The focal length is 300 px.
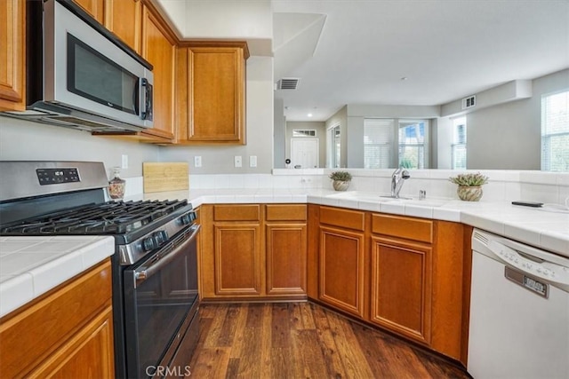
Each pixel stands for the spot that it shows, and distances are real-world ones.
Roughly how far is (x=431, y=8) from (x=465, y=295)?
2463 mm

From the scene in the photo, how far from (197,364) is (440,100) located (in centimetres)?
729

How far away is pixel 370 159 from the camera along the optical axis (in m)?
7.64

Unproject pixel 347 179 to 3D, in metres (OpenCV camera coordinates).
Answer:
(0.55, -0.09, 2.62)

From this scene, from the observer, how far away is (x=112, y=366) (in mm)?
965

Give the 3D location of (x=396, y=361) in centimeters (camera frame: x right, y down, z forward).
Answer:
(63, 97, 169)

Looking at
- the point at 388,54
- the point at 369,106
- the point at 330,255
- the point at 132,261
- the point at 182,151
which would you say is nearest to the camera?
the point at 132,261

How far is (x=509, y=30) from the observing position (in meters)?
3.25

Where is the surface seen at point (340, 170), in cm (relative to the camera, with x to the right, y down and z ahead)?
(52, -17, 275)

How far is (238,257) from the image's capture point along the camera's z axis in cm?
233

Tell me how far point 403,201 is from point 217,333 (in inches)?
58.6

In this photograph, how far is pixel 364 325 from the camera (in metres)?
2.06

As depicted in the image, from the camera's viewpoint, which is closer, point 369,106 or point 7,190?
point 7,190

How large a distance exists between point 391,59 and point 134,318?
14.1 feet

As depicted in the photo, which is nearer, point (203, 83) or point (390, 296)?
point (390, 296)

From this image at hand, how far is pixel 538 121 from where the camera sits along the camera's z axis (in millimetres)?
5234

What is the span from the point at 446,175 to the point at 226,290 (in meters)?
1.87

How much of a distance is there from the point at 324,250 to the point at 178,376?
123cm

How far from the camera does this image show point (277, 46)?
2.79m

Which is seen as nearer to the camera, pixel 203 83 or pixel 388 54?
pixel 203 83

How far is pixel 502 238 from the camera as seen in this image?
1298mm

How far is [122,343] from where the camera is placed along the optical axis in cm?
99

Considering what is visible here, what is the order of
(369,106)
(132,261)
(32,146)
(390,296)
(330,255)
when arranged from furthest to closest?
(369,106), (330,255), (390,296), (32,146), (132,261)
